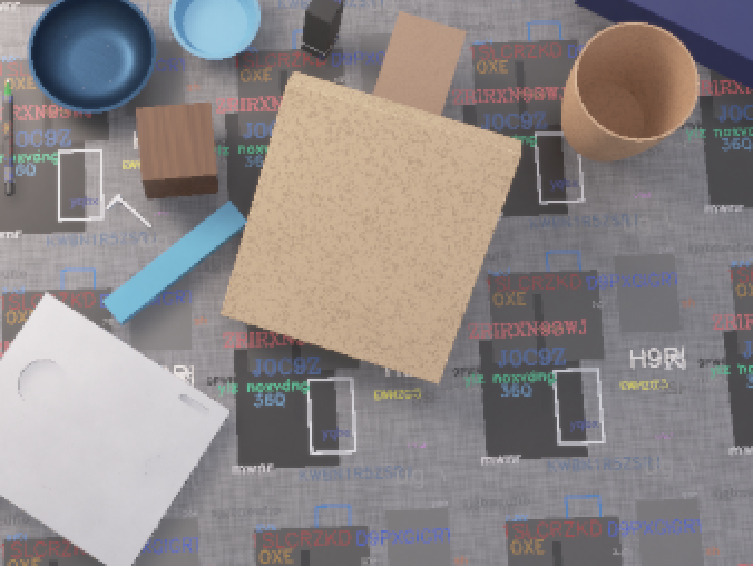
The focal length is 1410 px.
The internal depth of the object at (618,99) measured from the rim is 91 mm.
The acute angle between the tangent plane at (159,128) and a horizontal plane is 0 deg.
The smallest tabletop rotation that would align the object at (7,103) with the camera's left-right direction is 87 deg.
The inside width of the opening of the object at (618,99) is 83 mm.
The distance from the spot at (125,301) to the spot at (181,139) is 125 mm.
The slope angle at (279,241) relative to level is 32 deg.
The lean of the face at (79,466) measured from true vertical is 90 deg.
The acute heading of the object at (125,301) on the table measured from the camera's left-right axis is 40 deg.
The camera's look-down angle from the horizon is 78 deg.
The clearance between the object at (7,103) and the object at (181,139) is 96 mm.
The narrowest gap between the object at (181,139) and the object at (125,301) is 12 mm.
